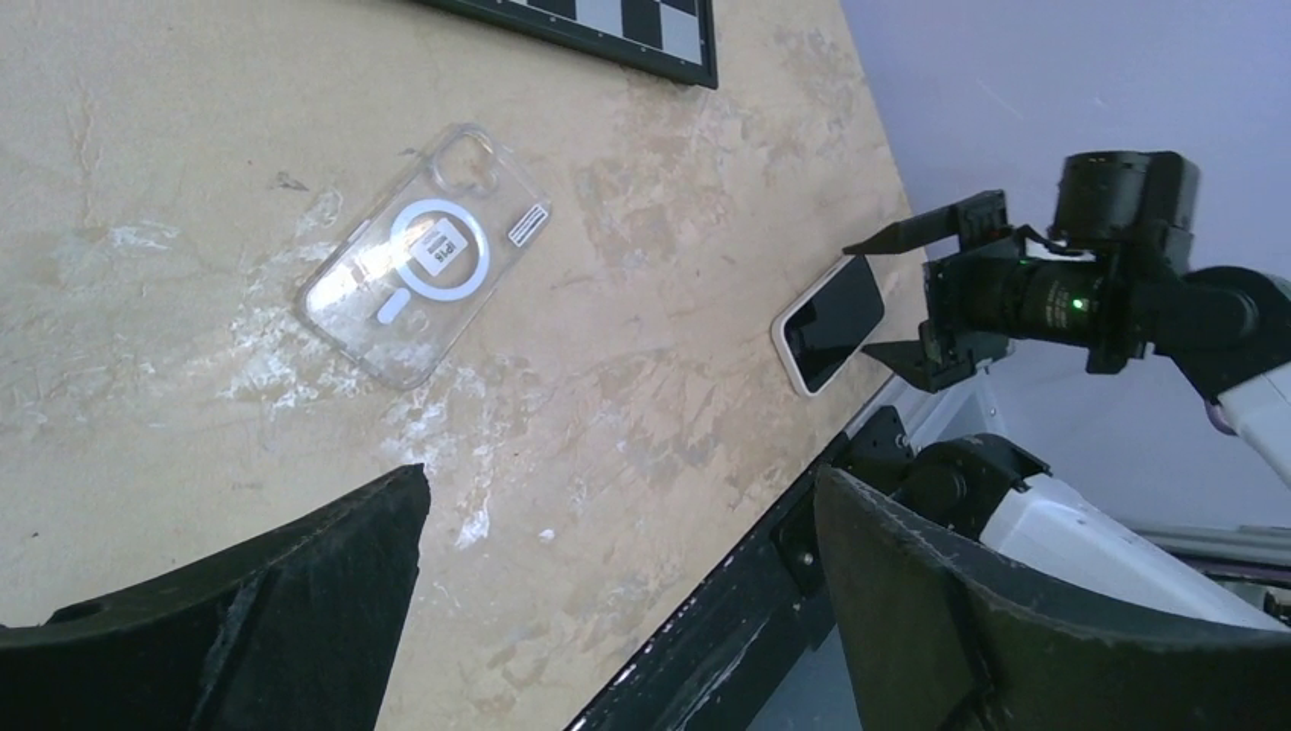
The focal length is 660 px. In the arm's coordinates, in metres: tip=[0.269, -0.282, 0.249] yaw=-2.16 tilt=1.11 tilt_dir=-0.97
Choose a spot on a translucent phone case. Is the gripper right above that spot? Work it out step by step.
Translucent phone case: at (401, 288)
Where the gripper would land: (357, 466)
Offset right in the image ≈ 0.014 m
Offset up in the image ≈ 0.095 m
Image right, in the arm's axes = (cos(yaw), sin(yaw)) = (cos(-2.16), sin(-2.16)) = (-0.556, -0.831)
Image up, in the arm's axes = (-sin(yaw), cos(yaw)) = (0.831, -0.556)
Move = offset right * image right + offset up * image up = 0.014 * (-0.556, -0.831) + 0.095 * (0.831, -0.556) = (0.071, -0.064) m
Target = tip + move = (0.269, -0.282) + (0.071, -0.064) = (0.340, -0.346) m
Distance to move = sqrt(0.071^2 + (-0.064)^2) = 0.096 m
Lined up (within 0.02 m)? 0.096 >= 0.02, so no
